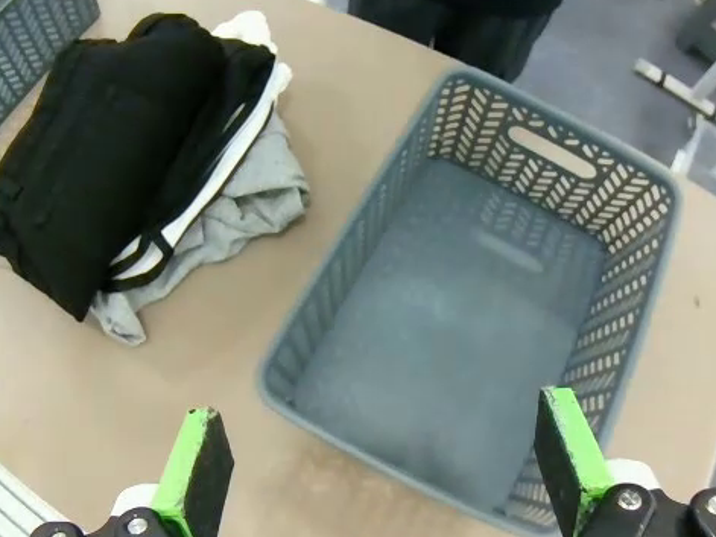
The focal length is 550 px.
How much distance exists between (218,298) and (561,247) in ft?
1.054

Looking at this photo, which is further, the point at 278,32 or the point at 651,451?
the point at 278,32

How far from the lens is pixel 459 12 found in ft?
2.372

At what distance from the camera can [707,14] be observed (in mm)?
1652

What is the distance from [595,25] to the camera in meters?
1.832

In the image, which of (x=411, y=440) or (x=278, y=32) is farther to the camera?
(x=278, y=32)

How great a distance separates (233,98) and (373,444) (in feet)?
1.014

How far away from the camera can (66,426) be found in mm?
428

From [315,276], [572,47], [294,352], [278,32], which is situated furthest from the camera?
[572,47]

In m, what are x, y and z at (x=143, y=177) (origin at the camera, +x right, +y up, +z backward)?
(-0.167, 0.070, -0.405)

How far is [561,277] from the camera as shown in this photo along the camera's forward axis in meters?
0.491

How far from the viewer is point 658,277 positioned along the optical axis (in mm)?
364

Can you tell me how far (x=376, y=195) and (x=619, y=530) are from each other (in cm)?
33.0

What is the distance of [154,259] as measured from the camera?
17.12 inches

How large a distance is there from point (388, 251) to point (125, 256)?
22.8cm

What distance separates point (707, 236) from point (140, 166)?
56.8 cm

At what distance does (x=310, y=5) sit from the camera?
605 mm

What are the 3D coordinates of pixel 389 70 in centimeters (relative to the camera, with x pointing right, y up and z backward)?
(3.2, 21.4, -57.3)

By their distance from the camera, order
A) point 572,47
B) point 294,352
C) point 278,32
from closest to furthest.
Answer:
point 294,352 → point 278,32 → point 572,47

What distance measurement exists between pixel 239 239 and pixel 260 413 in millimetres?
151

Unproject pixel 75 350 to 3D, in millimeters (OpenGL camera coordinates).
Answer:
(-257, -73, -452)

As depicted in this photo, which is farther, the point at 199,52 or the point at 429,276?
the point at 429,276

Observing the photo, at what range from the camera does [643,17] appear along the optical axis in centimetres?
188.6
